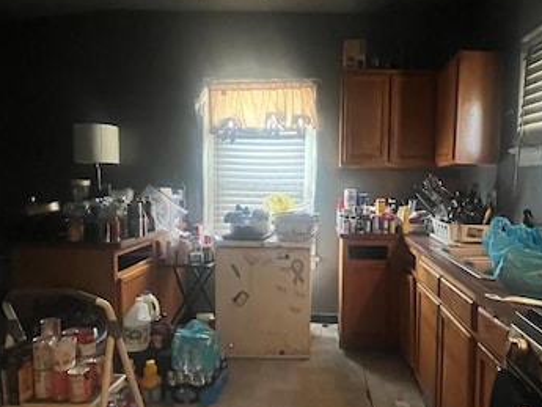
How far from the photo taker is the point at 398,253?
3.22 m

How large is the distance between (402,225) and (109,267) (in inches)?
77.4

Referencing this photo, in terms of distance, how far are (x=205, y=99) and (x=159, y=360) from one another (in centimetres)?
213

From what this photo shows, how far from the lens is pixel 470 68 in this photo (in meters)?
2.86

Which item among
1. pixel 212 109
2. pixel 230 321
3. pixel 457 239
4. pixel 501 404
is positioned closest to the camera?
pixel 501 404

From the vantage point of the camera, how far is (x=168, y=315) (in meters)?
3.78

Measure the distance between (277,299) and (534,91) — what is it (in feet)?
6.98

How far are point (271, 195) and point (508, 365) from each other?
2.92m

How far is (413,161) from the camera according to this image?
3.52 metres

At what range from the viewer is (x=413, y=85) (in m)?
3.46

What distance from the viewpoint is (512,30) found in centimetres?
278

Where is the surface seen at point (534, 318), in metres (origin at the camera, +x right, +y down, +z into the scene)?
(0.70, 0.31, 1.15)

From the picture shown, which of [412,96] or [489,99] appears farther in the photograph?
[412,96]

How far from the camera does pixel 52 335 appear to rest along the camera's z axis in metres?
1.98

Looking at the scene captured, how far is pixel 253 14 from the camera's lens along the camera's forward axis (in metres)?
3.92

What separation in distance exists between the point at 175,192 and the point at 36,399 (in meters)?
2.21

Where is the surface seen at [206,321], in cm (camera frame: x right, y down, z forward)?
(-46, 87, 346)

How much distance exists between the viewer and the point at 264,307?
3329mm

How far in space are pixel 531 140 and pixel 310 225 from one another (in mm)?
1575

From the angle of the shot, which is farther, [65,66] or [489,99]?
[65,66]

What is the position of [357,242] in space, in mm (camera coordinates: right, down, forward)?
(636, 286, 3283)

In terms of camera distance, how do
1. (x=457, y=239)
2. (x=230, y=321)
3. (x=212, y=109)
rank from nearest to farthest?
(x=457, y=239)
(x=230, y=321)
(x=212, y=109)

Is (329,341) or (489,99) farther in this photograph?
(329,341)
